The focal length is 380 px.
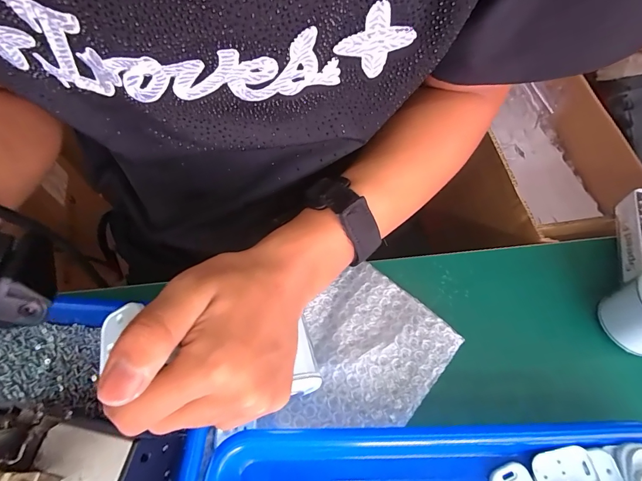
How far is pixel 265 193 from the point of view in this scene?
0.297 metres

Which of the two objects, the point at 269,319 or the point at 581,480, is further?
the point at 581,480

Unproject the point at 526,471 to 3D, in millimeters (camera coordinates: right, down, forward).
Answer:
(148, 166, 273)

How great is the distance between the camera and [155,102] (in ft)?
0.682

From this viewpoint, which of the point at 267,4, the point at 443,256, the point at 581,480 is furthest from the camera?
the point at 443,256

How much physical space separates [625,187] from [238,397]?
29.73 inches

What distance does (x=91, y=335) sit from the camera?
0.315 metres

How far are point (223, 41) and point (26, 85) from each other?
0.140 meters

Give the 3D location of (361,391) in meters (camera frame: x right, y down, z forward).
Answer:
(0.032, 0.119, 0.301)

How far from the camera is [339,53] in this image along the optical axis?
19.3 centimetres

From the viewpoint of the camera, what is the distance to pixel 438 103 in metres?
0.281

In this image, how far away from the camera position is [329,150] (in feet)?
0.863

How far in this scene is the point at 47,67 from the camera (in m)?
0.209

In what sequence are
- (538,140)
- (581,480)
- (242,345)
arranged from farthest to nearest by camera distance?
(538,140), (581,480), (242,345)

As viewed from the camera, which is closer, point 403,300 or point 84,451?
point 84,451

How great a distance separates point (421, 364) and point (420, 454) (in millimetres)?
64

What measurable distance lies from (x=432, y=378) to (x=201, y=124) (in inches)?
10.08

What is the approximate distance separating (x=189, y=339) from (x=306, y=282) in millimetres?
81

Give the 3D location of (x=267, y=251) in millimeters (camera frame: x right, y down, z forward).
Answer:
(-33, 6, 235)

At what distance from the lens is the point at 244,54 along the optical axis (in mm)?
177

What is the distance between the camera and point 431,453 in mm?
280

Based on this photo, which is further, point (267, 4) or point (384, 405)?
point (384, 405)

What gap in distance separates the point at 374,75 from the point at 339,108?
0.029 m
